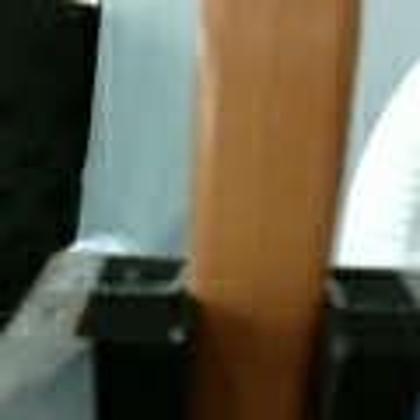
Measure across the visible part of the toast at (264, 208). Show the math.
Physical size: about 1.5 cm
Opposite edges: (195, 206), (335, 212)
Size in pixels = sqrt((335 - 195)^2 + (212 - 206)^2) = 140 px
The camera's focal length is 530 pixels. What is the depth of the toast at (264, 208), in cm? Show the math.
Distance from the camera = focal length * physical size / size in pixels = 530 * 1.5 / 140 = 5.7 cm
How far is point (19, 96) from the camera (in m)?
0.632
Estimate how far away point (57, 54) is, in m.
0.625
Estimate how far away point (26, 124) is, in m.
0.652
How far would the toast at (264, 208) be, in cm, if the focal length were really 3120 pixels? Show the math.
Distance from the camera = focal length * physical size / size in pixels = 3120 * 1.5 / 140 = 33.4 cm
